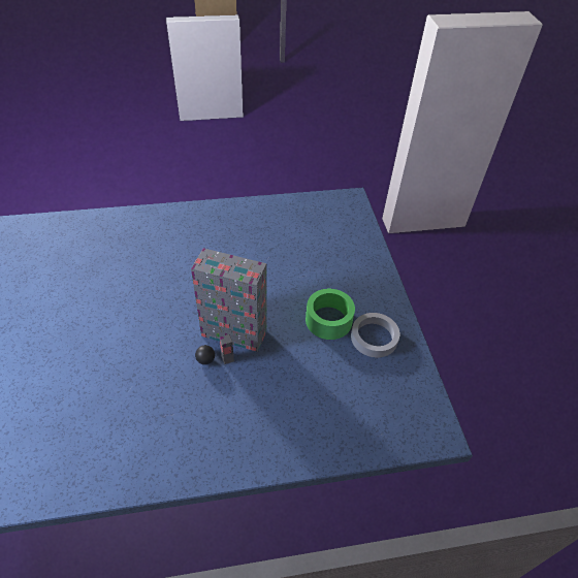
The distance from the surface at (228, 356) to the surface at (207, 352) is 4 cm.
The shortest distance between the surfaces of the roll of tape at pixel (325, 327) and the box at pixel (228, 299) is 9 cm.
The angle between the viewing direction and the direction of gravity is 41 degrees.
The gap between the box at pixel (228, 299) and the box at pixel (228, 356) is 2 cm.
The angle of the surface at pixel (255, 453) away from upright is 90 degrees.
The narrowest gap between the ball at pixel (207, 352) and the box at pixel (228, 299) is 3 cm.
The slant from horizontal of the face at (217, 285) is 90 degrees.
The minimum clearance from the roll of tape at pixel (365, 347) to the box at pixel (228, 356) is 25 cm.
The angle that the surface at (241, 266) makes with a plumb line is 90 degrees.
